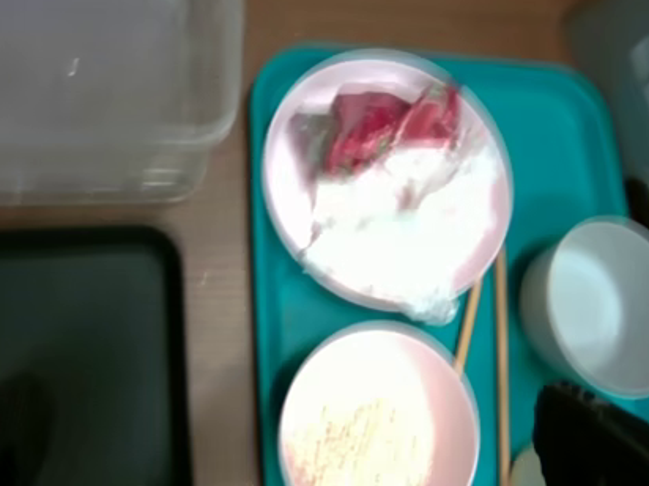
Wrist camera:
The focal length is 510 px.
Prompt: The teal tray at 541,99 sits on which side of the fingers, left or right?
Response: Right, that's it.

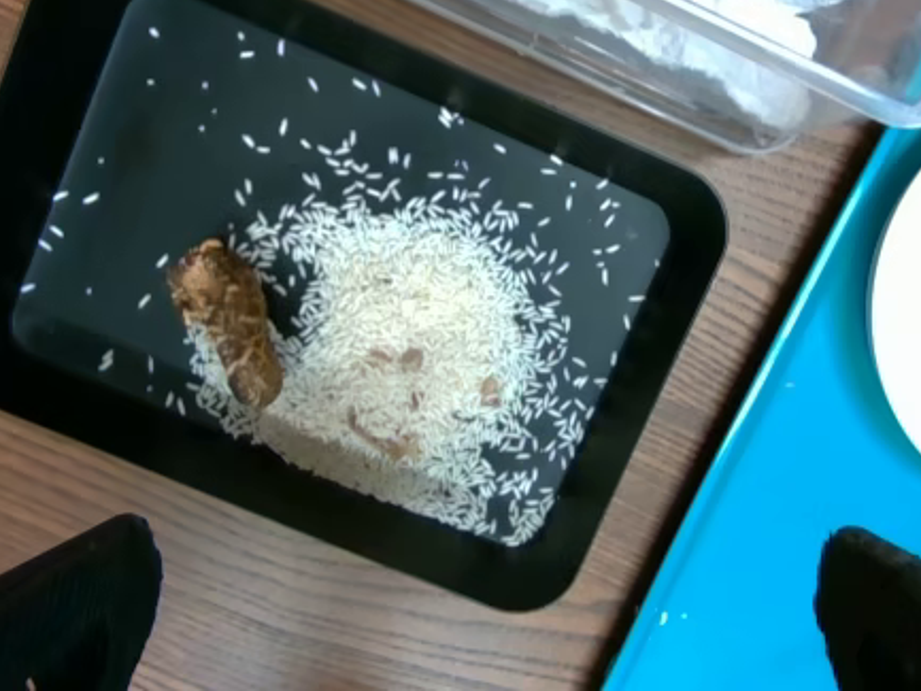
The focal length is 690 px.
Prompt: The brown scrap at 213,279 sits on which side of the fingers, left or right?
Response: Left, that's it.

